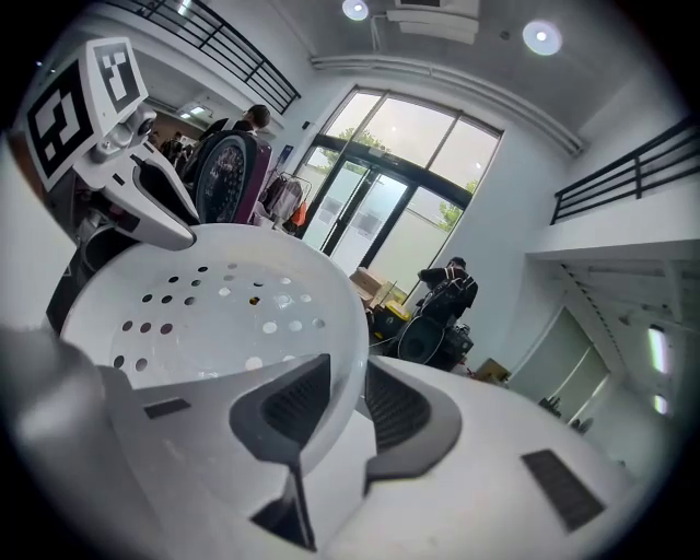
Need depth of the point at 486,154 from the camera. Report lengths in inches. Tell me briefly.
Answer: Relative to the camera, the point at 486,154 sits at a depth of 81.2 inches.
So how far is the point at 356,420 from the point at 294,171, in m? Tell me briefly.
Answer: distance from the point at 356,420 to the point at 294,171 is roughly 4.352 metres
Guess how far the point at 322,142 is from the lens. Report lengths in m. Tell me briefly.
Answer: The camera is separated from the point at 322,142 by 3.113 metres.
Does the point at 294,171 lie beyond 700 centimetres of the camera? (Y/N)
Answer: N
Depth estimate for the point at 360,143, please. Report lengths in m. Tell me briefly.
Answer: The camera sees the point at 360,143 at a depth of 2.821 metres.
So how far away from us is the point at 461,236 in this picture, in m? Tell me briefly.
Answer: The distance from the camera to the point at 461,236 is 2.194 metres.
